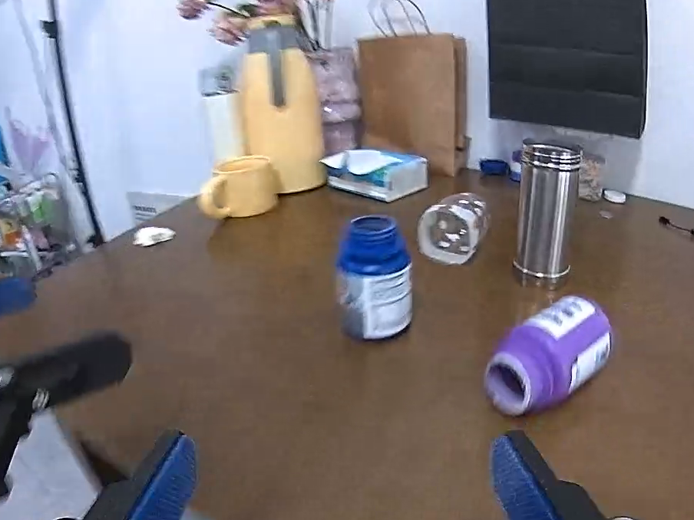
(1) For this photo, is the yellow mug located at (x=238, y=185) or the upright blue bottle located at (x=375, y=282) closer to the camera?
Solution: The upright blue bottle
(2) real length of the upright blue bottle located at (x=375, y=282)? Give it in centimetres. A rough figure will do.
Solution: About 11 cm
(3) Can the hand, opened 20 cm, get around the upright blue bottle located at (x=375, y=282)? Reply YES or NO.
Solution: YES
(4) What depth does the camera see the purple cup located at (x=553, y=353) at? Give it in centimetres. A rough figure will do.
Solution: About 29 cm
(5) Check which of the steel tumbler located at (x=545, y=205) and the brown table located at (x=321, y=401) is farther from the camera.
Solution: The steel tumbler
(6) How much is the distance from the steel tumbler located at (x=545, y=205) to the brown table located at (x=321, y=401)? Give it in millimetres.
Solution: About 278 mm
